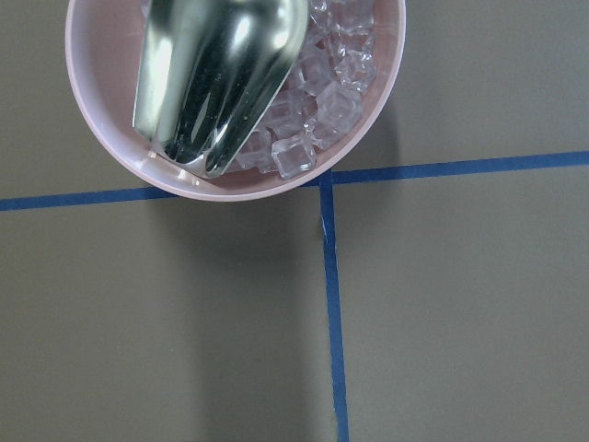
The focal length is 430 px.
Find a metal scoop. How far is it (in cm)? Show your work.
Position in the image: (217, 78)
Endpoints: (139, 72), (278, 91)
Span in the image = sqrt((278 - 139)^2 + (91 - 72)^2) = 140 px
Physical span: about 9.0 cm
Distance = focal length * physical span / span in the image = 430 * 9.0 / 140 = 27.6 cm
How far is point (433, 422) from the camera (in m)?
0.32
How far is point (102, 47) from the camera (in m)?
0.28
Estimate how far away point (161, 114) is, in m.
0.27
